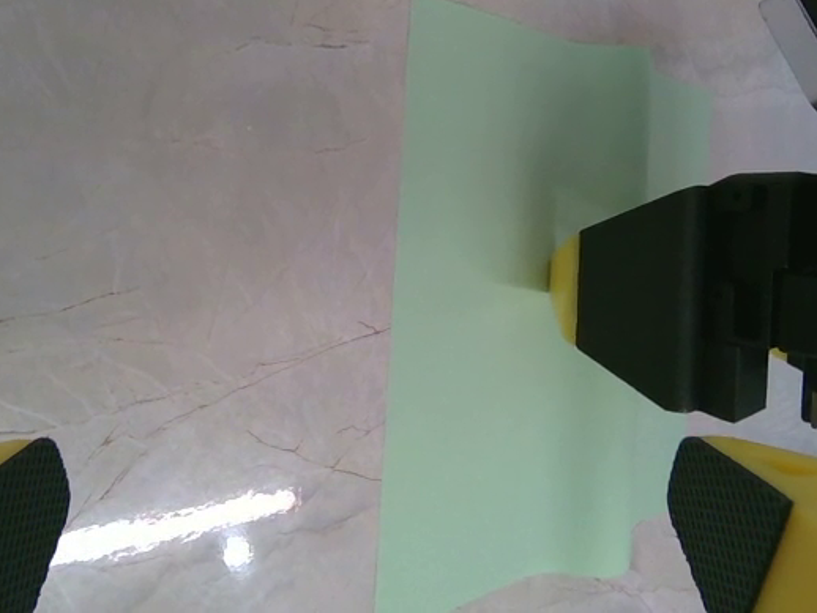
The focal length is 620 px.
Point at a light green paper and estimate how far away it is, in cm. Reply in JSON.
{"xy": [524, 467], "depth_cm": 22.5}
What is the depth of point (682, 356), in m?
0.16
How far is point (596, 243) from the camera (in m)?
0.18
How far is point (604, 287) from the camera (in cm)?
18.3
